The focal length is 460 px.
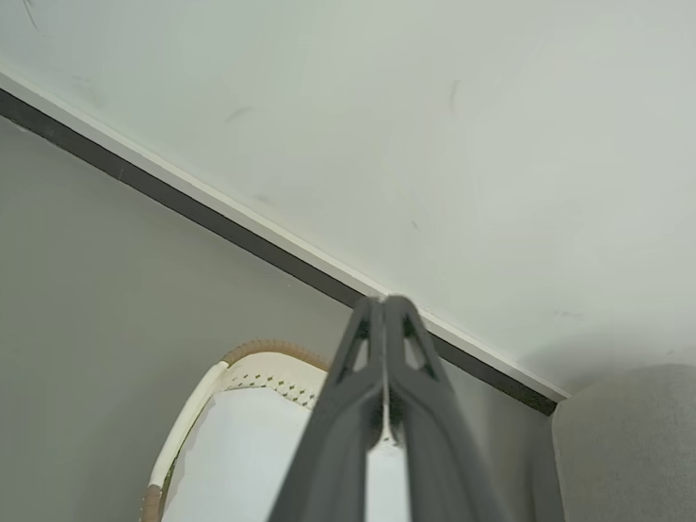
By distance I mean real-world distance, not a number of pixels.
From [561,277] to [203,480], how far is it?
0.551 metres

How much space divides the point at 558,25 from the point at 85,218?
2.050 feet

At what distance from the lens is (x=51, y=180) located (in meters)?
0.637

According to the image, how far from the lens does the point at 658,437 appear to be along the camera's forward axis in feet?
1.744

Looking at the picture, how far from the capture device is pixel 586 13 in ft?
1.527

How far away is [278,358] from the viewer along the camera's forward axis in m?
0.475

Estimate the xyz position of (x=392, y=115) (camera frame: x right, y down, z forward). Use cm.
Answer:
(5.6, -18.0, 57.1)

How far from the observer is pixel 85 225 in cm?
62.4

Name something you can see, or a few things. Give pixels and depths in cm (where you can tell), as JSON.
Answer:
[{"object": "basket", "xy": [222, 386]}, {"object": "seat", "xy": [674, 480], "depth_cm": 48.6}]

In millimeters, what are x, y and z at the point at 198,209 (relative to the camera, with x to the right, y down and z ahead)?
(-223, -77, 708)

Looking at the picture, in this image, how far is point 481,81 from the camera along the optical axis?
52.8cm

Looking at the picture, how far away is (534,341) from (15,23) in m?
0.872

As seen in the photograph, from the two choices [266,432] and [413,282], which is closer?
[266,432]

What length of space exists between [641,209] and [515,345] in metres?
0.309

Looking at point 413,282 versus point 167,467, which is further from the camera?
point 413,282

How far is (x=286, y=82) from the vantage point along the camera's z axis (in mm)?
570

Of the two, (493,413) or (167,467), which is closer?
(167,467)

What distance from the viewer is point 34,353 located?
492 mm
